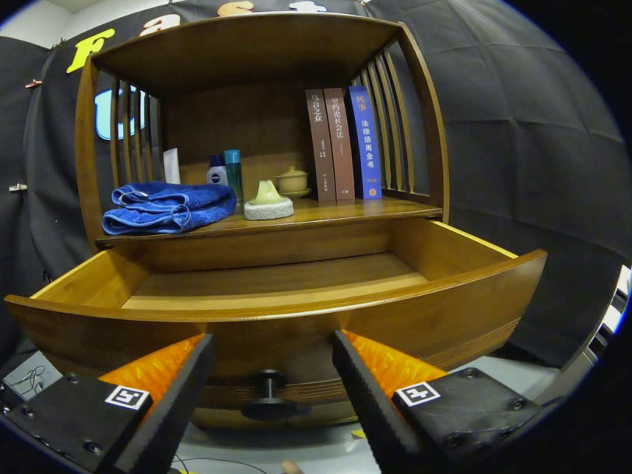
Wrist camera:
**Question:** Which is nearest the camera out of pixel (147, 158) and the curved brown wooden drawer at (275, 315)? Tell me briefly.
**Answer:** The curved brown wooden drawer at (275, 315) is closer to the camera.

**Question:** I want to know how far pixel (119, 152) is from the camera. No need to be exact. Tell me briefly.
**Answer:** Roughly 0.34 meters from the viewpoint.

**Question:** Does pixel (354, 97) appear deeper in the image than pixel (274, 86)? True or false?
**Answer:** False.

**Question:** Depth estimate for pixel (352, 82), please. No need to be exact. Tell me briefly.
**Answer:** About 0.57 meters.

